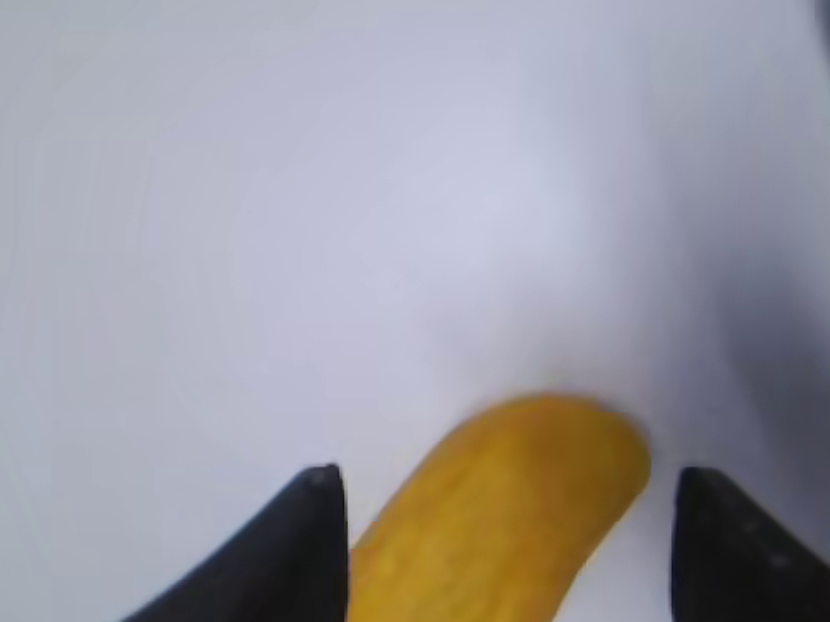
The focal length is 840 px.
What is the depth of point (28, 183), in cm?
28.6
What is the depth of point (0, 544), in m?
0.288
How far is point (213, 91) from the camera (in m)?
0.281
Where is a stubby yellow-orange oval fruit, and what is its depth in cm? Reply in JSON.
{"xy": [493, 541], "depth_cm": 23.3}
